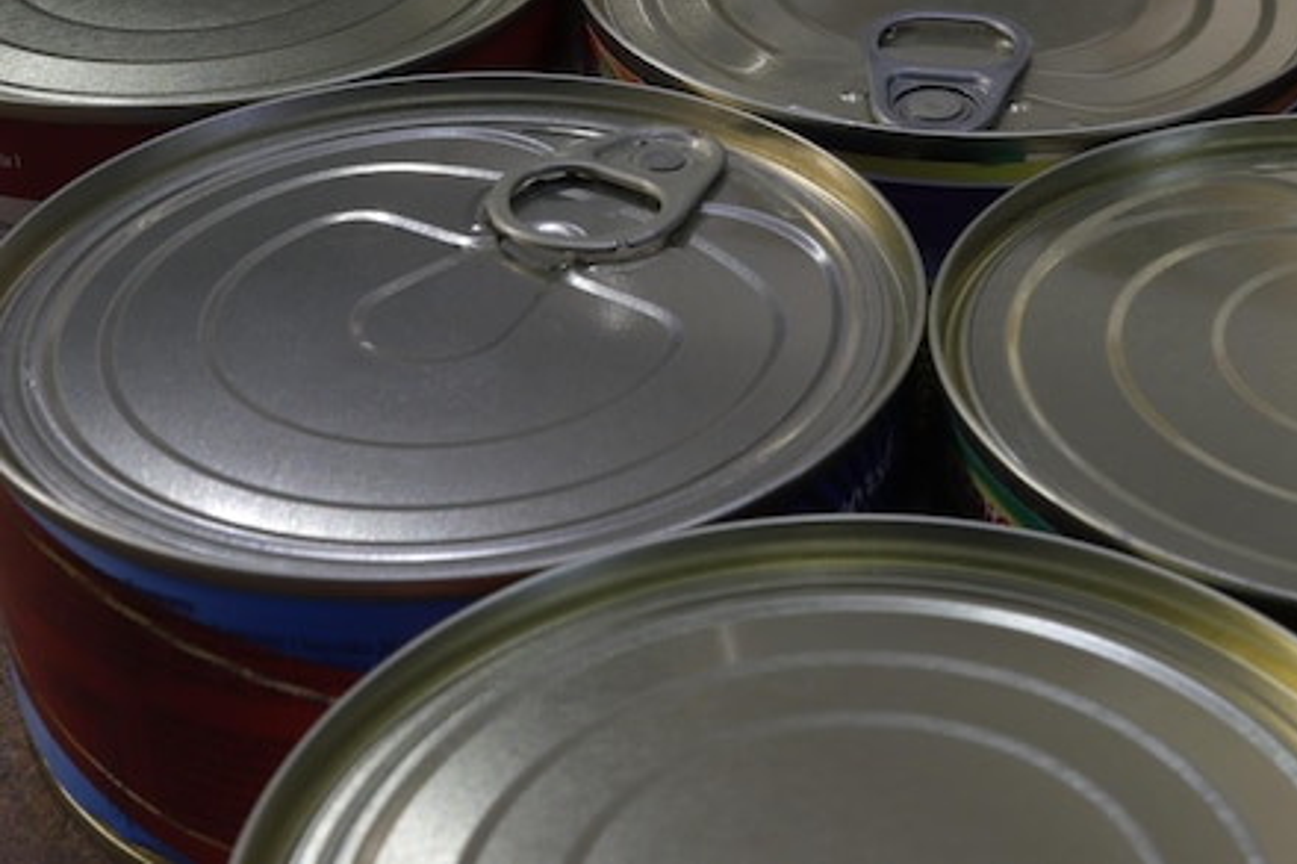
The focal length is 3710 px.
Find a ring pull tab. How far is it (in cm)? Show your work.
Pixel: (602, 199)
Edges: (493, 231), (723, 160)
Span in pixels = sqrt((723 - 493)**2 + (231 - 160)**2) = 241 px
Real span ~ 2.3 cm
Depth = focal length * real span / span in pixels = 3710 * 2.3 / 241 = 35.4 cm
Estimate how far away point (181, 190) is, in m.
0.363
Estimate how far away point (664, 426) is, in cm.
33.3
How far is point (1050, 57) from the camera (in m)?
0.394
